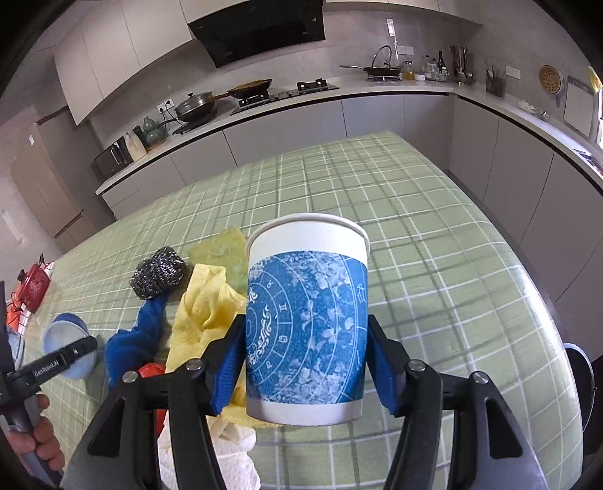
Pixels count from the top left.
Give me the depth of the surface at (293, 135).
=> About 129.4 cm.
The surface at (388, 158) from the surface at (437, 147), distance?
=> Just about 152.5 cm.
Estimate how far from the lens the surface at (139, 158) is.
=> 133.0 cm, roughly.
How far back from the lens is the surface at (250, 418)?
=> The depth is 11.4 cm.
